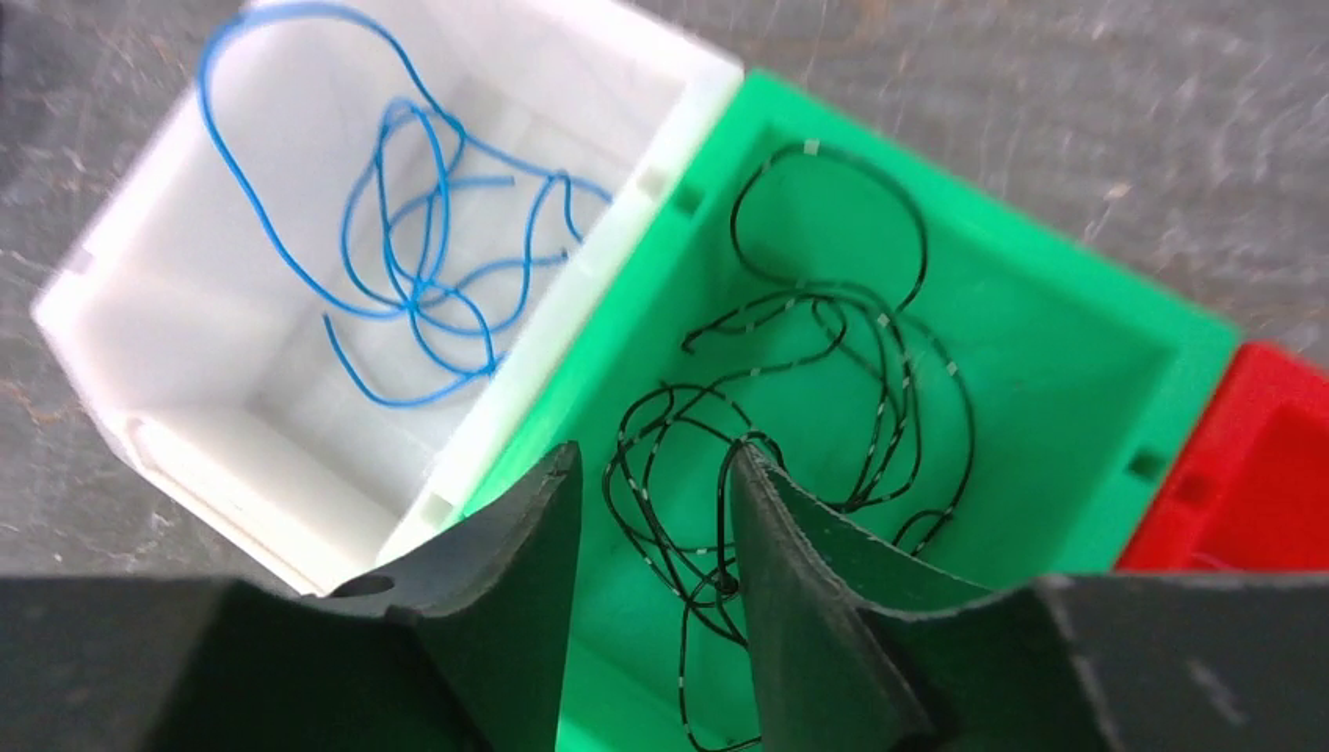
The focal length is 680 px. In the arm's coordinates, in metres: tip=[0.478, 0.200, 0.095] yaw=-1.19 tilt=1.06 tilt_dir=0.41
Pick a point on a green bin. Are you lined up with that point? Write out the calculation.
Green bin: pixel (1066, 376)
Where the gripper would land, going straight down: (670, 469)
Gap right in the image ≈ 0.103 m
Gap up in the image ≈ 0.020 m
Image right, in the arm's axes = (cos(yaw), sin(yaw)) = (cos(-1.19), sin(-1.19)) = (0.372, -0.928)
Image up, in the arm's axes = (-sin(yaw), cos(yaw)) = (0.928, 0.372)
Move = gap right · image right + gap up · image up = 0.103 · (0.372, -0.928) + 0.020 · (0.928, 0.372) = (0.057, -0.088) m
New position = tip + move = (0.478, 0.200) + (0.057, -0.088) = (0.535, 0.112) m
Distance to move = √(0.057² + (-0.088)²) = 0.105 m
Lined up (within 0.02 m)? 0.105 ≥ 0.02, so no
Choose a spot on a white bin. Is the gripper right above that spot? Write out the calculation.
White bin: pixel (204, 392)
Where the gripper would land, going straight down: (670, 469)
Gap right in the image ≈ -0.151 m
Gap up in the image ≈ 0.025 m
Image right, in the arm's axes = (cos(yaw), sin(yaw)) = (cos(-1.19), sin(-1.19)) = (0.372, -0.928)
Image up, in the arm's axes = (-sin(yaw), cos(yaw)) = (0.928, 0.372)
Move = gap right · image right + gap up · image up = -0.151 · (0.372, -0.928) + 0.025 · (0.928, 0.372) = (-0.033, 0.149) m
New position = tip + move = (0.478, 0.200) + (-0.033, 0.149) = (0.445, 0.349) m
Distance to move = √((-0.033)² + 0.149²) = 0.153 m
Lined up (within 0.02 m)? 0.153 ≥ 0.02, so no
